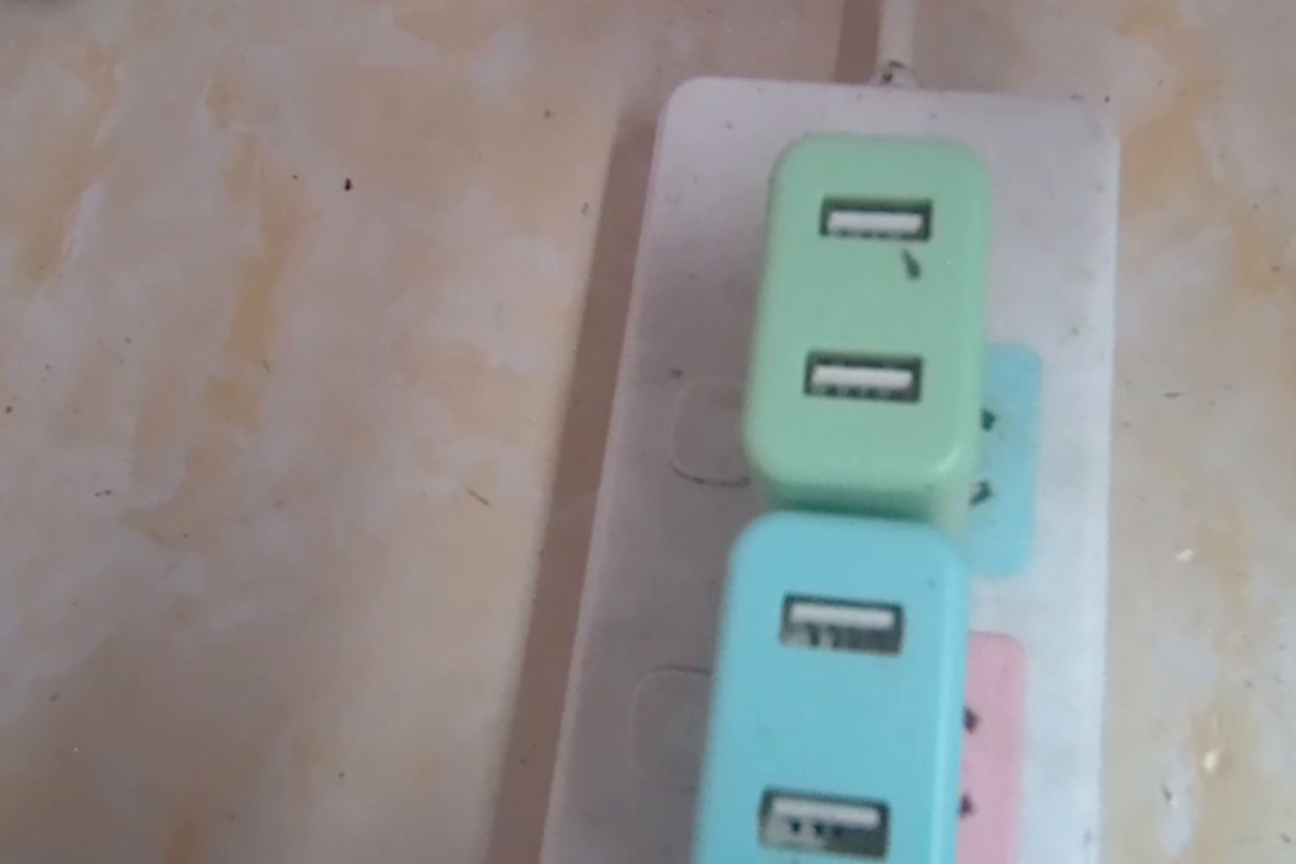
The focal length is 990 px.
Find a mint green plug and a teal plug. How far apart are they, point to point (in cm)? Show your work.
Mint green plug: at (874, 311), depth ≈ 10.7 cm
Teal plug: at (828, 737), depth ≈ 9.7 cm
Difference across the image ≈ 4.1 cm
Depth difference = 10.7 − 9.7 = 1.0 cm
Total distance = √(difference across the image² + depth difference²) = √(4.1² + 1.0²) = 4.2 cm
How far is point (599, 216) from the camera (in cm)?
20.0
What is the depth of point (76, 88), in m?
0.218
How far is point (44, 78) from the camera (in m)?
0.219
